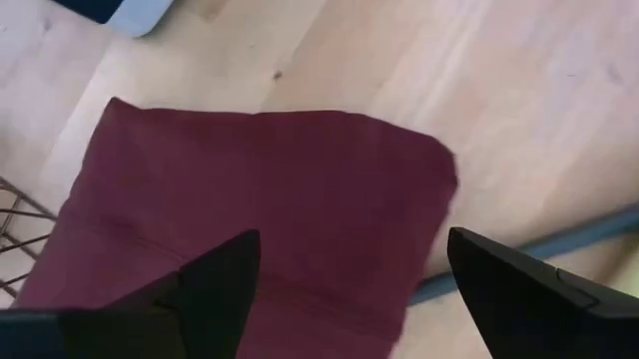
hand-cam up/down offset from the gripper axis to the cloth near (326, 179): Up: 0.007 m
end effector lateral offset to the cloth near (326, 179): Left: 0.008 m
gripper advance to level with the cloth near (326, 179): 0.043 m
